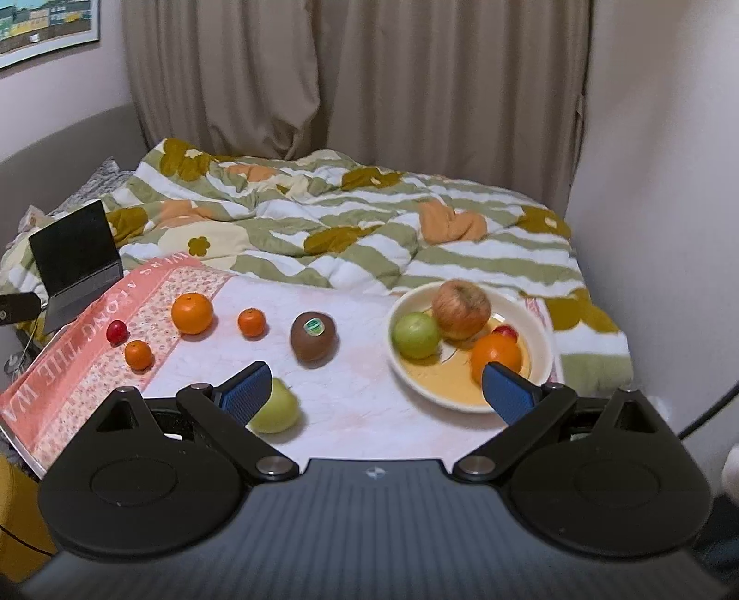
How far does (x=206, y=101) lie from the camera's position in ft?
4.23

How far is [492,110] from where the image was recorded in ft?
4.08

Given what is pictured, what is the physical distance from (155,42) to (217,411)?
192.0 centimetres

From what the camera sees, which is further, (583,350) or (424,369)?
(583,350)

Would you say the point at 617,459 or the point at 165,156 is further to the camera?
the point at 165,156

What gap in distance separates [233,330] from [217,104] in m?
1.35

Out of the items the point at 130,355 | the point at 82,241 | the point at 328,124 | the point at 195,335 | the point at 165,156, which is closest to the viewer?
the point at 130,355

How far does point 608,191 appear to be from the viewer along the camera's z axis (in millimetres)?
925

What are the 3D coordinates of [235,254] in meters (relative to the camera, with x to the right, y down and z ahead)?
(-0.370, -0.082, 0.867)

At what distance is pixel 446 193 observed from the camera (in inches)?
47.96

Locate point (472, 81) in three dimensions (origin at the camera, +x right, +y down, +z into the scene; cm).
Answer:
(40.0, -82.7, 118.5)

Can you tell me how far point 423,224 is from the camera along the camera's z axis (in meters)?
0.94

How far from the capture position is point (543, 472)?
5.0 cm

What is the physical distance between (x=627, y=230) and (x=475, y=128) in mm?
782

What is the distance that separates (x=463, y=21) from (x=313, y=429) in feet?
4.68

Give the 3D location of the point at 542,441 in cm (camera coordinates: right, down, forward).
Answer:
(3.8, 3.6, 6.6)

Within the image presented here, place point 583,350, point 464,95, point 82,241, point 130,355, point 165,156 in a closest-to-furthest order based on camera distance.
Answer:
point 130,355, point 583,350, point 82,241, point 165,156, point 464,95

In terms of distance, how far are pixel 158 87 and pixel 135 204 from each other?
787 mm

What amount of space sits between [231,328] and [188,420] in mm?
367

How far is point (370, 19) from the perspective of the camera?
108.6 centimetres

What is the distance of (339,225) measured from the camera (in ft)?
3.32

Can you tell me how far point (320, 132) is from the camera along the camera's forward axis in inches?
56.21

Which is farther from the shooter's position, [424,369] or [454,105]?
[454,105]
